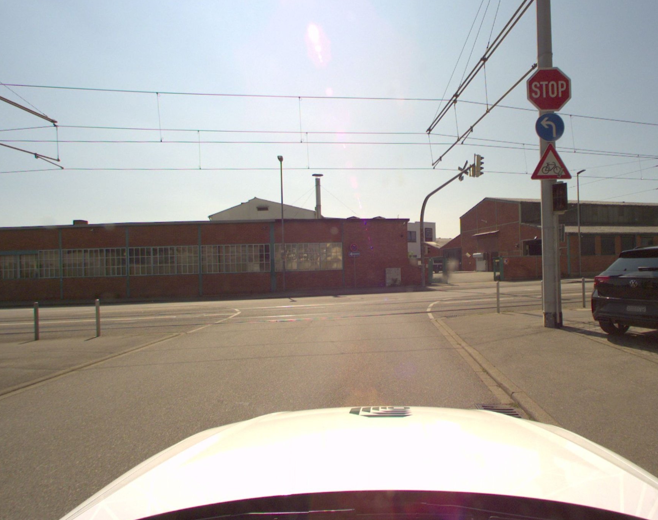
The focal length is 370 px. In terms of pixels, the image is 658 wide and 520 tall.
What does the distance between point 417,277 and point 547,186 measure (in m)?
14.0

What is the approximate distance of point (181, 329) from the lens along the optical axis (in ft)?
31.3

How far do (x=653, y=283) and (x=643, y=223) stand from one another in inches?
1862

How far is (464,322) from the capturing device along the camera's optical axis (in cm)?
849

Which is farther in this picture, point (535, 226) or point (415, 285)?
point (535, 226)

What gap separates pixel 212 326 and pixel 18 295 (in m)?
27.4

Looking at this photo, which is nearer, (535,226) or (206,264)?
(206,264)

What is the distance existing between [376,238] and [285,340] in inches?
827

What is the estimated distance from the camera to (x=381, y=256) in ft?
91.0

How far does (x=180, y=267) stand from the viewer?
27.8 metres

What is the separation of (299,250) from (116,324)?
654 inches

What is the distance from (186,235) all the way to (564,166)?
83.4 ft

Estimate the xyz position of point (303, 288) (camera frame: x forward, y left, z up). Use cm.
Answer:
(2649, 168, -199)

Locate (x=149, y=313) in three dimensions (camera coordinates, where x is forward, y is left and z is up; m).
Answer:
(13.57, 6.07, -1.82)

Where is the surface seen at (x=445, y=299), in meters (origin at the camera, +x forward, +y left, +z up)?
(14.35, -4.73, -1.57)

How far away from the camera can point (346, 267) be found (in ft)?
90.3

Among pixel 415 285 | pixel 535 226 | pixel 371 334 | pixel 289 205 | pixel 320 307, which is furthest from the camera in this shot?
pixel 289 205

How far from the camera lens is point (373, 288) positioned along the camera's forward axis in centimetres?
2461

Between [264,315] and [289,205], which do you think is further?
[289,205]

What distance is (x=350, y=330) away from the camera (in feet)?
27.4

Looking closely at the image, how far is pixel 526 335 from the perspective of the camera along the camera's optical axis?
6405 millimetres

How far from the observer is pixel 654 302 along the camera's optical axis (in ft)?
15.7

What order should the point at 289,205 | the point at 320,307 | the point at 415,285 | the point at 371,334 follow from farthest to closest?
the point at 289,205, the point at 415,285, the point at 320,307, the point at 371,334
